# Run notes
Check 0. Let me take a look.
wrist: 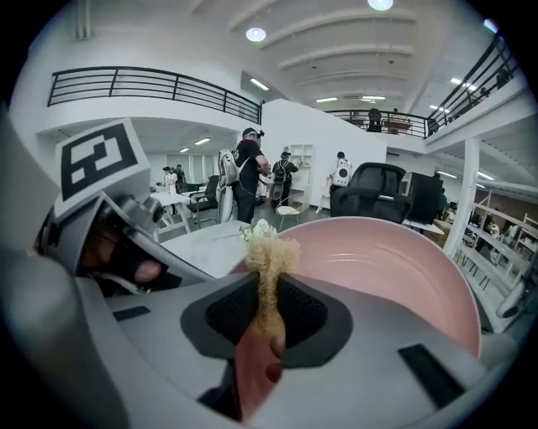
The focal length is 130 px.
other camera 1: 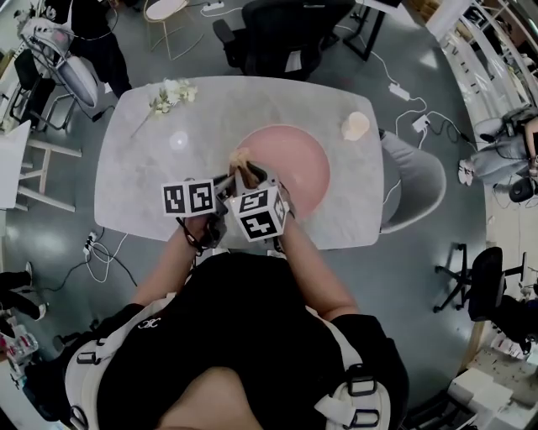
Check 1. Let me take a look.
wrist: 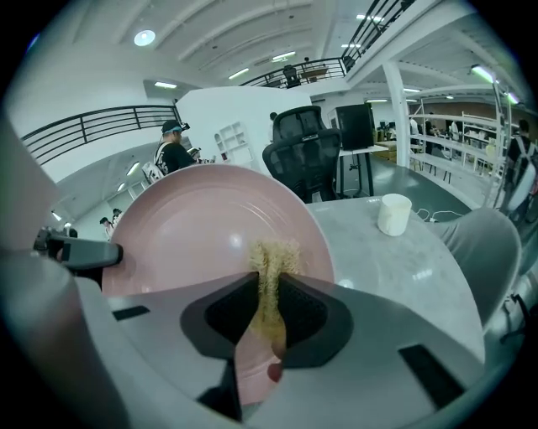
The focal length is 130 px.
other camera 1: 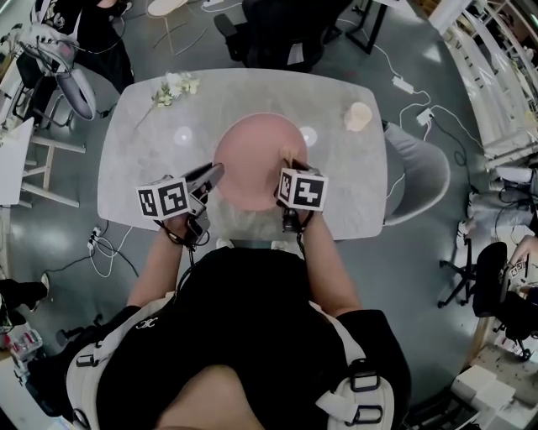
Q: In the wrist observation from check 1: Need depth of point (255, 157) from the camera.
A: It's 11.5 ft away.
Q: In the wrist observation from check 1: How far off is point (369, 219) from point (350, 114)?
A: Looks like 4.2 ft.
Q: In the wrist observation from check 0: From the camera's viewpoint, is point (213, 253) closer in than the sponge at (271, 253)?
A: nope
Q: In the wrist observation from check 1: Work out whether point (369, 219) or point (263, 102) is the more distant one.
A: Point (263, 102), by depth.
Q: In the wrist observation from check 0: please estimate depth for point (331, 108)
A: Its depth is about 13.4 ft.
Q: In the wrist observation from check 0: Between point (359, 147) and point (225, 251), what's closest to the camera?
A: That would be point (225, 251).
